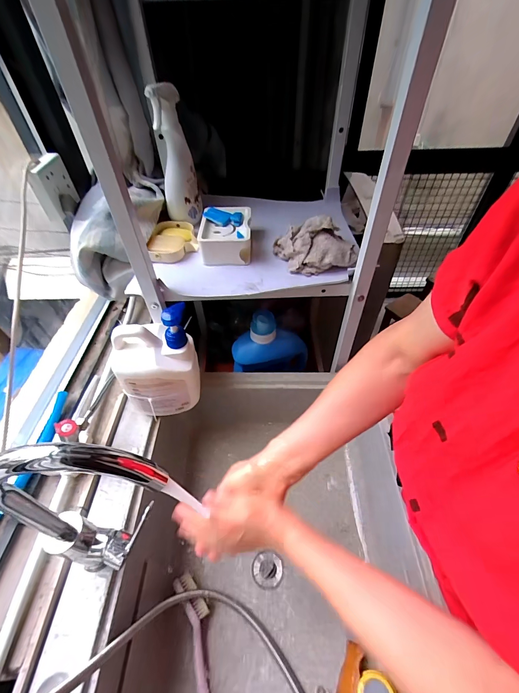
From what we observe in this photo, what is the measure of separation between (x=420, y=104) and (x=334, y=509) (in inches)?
29.06

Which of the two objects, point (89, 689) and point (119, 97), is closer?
point (89, 689)

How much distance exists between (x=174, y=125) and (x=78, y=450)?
0.589 meters

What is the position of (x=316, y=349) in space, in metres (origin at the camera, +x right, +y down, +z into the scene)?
(0.196, 0.011, 1.064)

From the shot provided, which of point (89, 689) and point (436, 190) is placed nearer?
point (89, 689)

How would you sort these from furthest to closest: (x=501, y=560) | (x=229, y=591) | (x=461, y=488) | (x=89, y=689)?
(x=229, y=591) → (x=89, y=689) → (x=461, y=488) → (x=501, y=560)

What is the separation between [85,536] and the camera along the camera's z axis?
16.66 inches

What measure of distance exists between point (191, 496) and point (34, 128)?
0.681m

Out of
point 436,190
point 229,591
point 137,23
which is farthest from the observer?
point 436,190

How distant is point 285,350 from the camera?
0.764 m

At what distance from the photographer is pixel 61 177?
58.7cm

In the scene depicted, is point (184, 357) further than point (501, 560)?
Yes

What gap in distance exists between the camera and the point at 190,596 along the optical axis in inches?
22.13

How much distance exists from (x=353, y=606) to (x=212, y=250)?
549 mm

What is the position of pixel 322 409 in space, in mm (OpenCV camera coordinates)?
(81, 81, 398)

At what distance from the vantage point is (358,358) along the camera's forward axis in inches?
15.67

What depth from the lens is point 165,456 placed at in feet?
2.454

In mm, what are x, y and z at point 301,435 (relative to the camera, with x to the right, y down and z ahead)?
(55, 116, 406)

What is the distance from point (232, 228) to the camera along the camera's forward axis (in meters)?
0.629

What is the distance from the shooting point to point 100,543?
17.04 inches

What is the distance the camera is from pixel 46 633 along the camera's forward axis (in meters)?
0.417

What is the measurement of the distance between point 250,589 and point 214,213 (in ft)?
2.491

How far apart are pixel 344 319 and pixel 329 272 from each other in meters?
0.103
